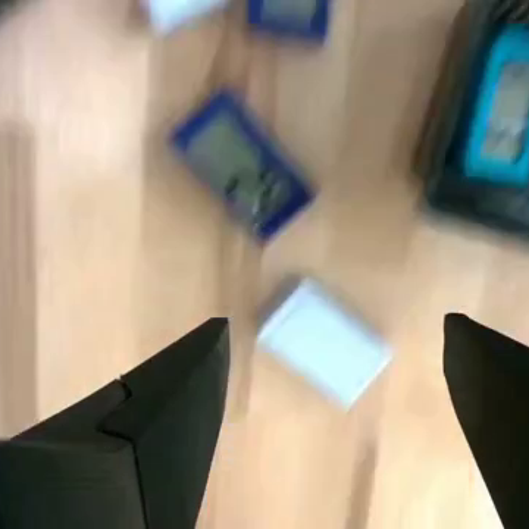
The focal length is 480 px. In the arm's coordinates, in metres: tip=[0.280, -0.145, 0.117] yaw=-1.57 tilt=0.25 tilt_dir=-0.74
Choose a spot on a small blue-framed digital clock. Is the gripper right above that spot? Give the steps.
Small blue-framed digital clock: pixel (528, 52)
Where the gripper would land: (279, 256)
Error right in the image ≈ 0.112 m
Error up in the image ≈ 0.095 m
Image right, in the arm's axes = (cos(yaw), sin(yaw)) = (cos(-1.57), sin(-1.57)) = (0.001, -1.000)
Image up, in the arm's axes = (-sin(yaw), cos(yaw)) = (1.000, 0.001)
Move = error right × image right + error up × image up = 0.112 × (0.001, -1.000) + 0.095 × (1.000, 0.001) = (0.095, -0.112) m
New position = tip + move = (0.280, -0.145) + (0.095, -0.112) = (0.375, -0.257) m
Distance to move = √(0.095² + (-0.112)²) = 0.147 m
Lined up (within 0.02 m)? 0.147 ≥ 0.02, so no
